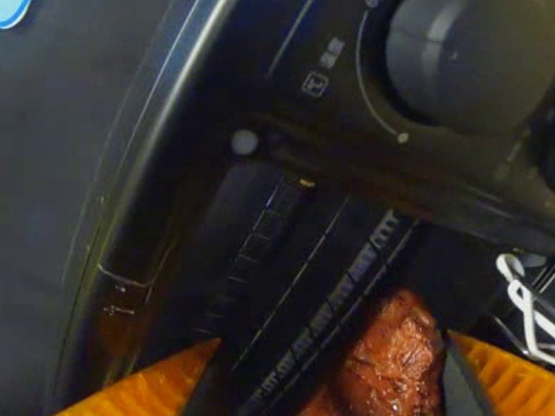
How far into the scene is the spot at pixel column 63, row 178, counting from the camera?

456 millimeters.

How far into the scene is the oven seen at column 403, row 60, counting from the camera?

78 millimeters.

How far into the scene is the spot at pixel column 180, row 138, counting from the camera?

86 millimeters.

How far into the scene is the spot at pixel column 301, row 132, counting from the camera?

91 millimeters.

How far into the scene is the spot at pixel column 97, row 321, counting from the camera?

111 millimeters.

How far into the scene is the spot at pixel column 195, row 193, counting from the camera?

95 millimeters.

